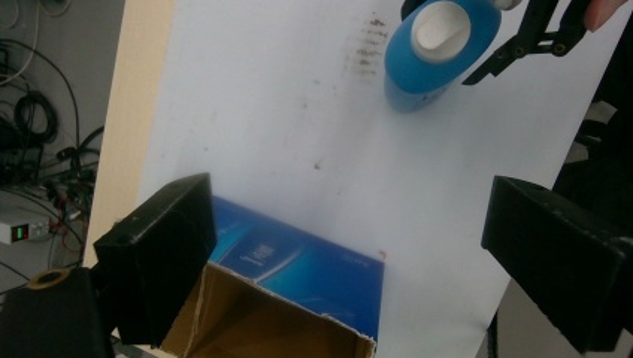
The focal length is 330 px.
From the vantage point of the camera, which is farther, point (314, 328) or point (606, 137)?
point (606, 137)

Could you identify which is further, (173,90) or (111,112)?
(111,112)

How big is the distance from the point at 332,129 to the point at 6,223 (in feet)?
5.302

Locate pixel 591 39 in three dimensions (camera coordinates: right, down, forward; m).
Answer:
(0.279, -0.142, 0.326)

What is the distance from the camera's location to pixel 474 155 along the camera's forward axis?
1.195ft

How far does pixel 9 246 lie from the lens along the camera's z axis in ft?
4.929

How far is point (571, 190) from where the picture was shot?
0.471m

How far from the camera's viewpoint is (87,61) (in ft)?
4.054

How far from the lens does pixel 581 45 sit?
1.078 ft

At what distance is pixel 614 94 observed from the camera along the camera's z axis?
1.518ft

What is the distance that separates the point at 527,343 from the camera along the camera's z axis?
0.949 metres

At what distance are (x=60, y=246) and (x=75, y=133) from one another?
540mm

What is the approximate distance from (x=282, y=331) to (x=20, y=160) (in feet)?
5.102

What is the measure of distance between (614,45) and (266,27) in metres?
0.372

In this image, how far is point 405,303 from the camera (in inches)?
15.80

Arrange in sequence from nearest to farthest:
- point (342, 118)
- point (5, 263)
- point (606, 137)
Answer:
point (342, 118)
point (606, 137)
point (5, 263)

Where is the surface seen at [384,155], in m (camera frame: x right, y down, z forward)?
(0.080, -0.028, 0.386)
